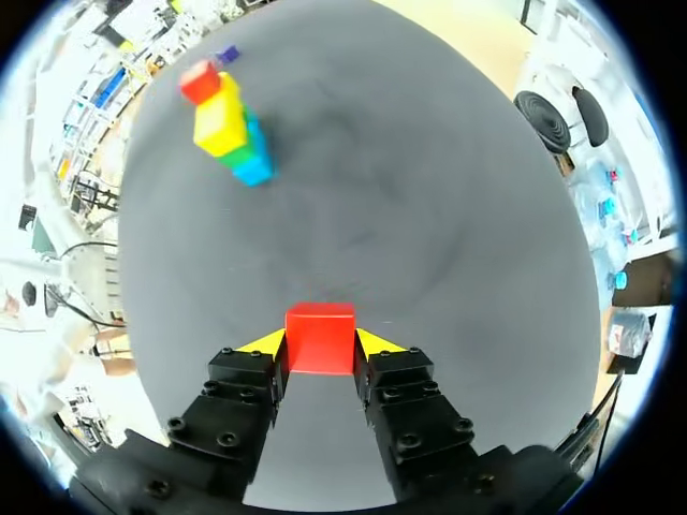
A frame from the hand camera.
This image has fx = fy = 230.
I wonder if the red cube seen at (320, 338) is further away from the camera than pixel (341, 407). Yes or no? no
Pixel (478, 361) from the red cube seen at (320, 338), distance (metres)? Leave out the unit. 0.156
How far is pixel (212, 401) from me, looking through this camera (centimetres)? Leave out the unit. 5.7
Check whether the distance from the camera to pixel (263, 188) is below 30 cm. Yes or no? yes
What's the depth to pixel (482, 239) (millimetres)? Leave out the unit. 166
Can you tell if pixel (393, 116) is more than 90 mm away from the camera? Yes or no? yes
